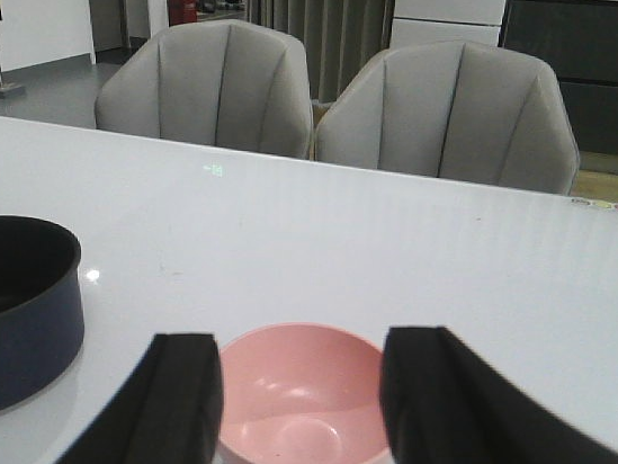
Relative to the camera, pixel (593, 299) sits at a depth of 58.7 centimetres.
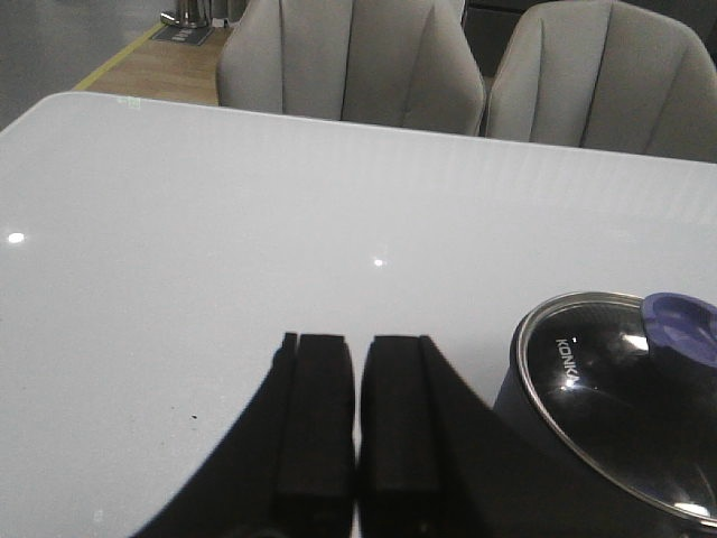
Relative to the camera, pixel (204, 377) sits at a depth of 40.7 centimetres.
